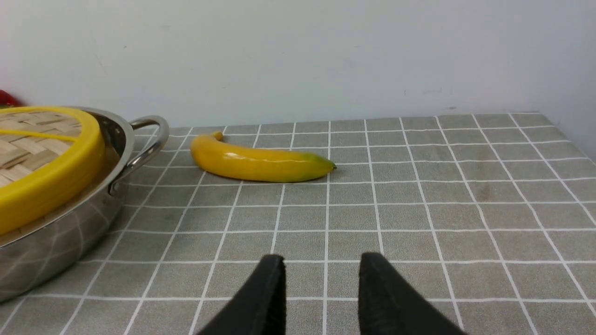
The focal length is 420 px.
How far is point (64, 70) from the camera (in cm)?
56.9
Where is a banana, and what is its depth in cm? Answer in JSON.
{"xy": [259, 163], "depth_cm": 45.3}
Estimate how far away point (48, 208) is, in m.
0.315
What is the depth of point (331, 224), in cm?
39.5
